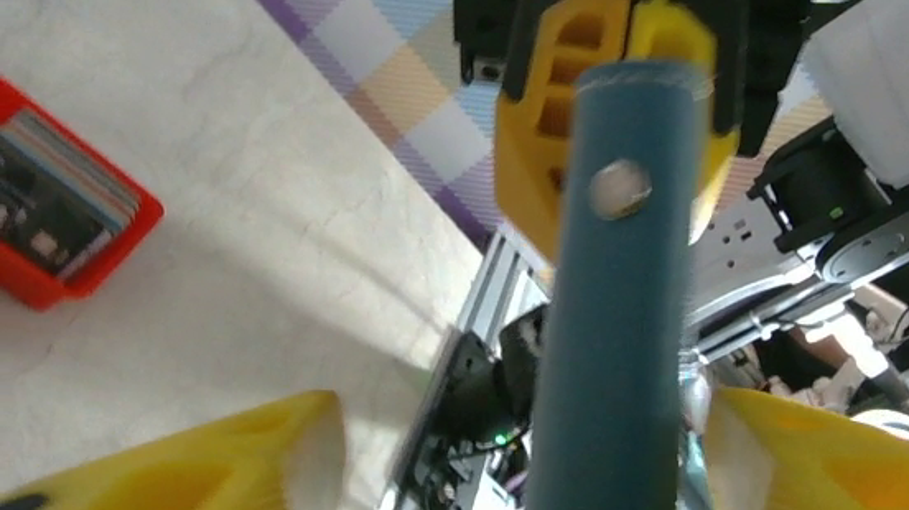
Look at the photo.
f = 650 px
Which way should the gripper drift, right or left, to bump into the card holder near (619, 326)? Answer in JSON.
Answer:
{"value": "right"}
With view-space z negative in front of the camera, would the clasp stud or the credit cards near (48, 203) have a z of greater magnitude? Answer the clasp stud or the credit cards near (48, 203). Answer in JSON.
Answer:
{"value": "the credit cards"}
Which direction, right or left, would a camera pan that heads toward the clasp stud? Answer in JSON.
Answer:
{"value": "right"}
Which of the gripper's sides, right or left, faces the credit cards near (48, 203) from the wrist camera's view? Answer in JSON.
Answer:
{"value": "left"}
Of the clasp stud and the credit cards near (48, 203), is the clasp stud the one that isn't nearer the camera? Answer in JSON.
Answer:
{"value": "no"}
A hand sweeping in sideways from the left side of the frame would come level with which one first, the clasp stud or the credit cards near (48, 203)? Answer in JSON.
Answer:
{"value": "the credit cards"}
